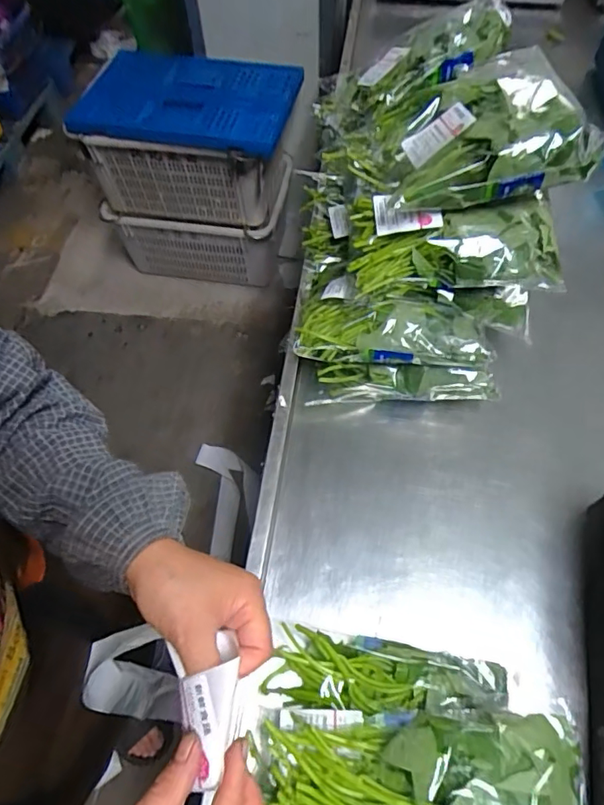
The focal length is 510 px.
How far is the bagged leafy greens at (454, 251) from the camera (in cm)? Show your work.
Edges: (350, 245), (557, 240)
Physical span ≈ 26.6 cm
Span in the image = √((557 − 350)² + (245 − 240)²) = 207 px
Distance from the camera = focal length × physical span / span in the image = 510 × 26.6 / 207 = 65.5 cm
